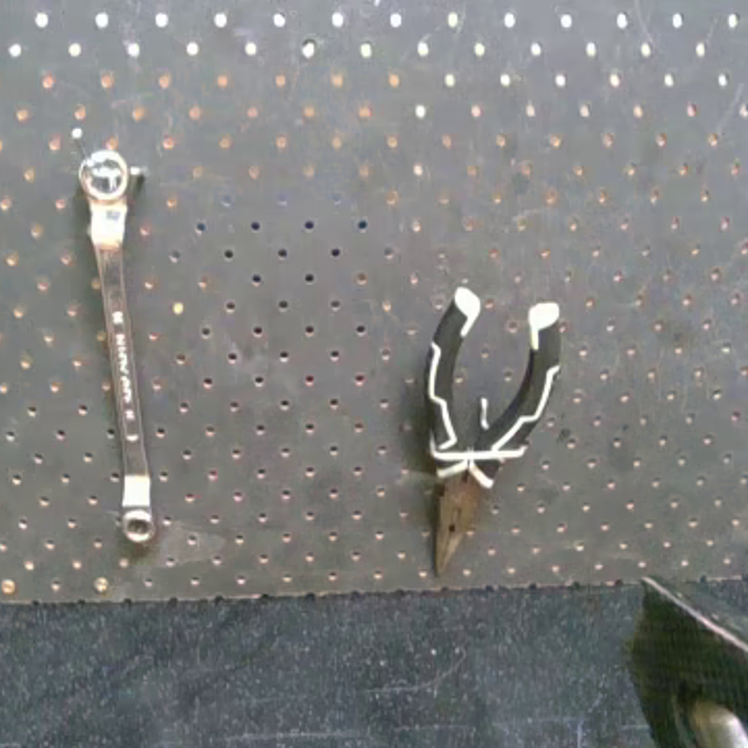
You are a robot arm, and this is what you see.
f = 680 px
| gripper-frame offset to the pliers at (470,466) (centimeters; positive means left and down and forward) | [-7.5, 11.0, 20.6] |
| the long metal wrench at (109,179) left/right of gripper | left |
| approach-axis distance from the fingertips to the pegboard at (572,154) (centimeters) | 26.9 |
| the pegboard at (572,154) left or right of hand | right |
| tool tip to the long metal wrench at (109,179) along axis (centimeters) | 23.7 |
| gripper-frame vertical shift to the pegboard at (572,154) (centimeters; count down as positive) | -2.6 |
